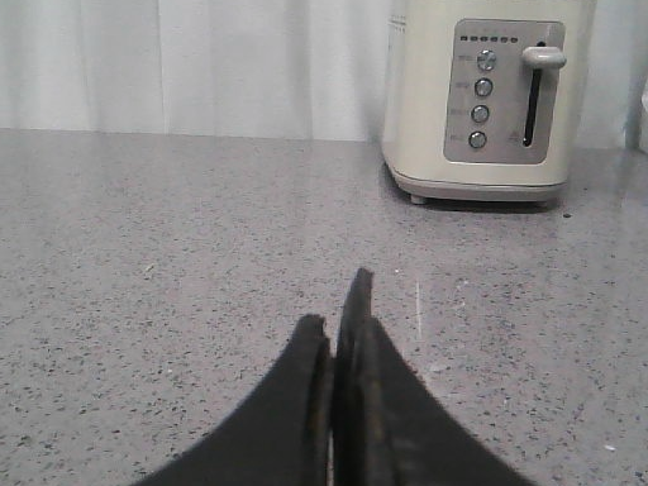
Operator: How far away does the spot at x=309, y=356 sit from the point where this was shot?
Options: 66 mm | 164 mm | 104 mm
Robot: 104 mm
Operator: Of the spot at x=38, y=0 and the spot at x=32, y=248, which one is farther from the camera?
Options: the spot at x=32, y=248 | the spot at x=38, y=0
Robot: the spot at x=38, y=0
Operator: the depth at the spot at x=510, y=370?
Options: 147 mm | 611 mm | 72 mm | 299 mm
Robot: 299 mm
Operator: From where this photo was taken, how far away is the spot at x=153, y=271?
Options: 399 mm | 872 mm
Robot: 399 mm
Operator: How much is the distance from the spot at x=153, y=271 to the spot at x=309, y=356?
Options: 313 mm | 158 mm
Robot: 313 mm
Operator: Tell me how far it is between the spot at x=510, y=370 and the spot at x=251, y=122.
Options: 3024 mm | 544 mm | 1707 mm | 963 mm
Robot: 544 mm
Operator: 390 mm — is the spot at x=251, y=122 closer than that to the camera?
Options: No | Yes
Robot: No
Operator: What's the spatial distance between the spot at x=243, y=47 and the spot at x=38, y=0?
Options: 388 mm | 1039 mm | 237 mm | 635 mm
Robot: 237 mm
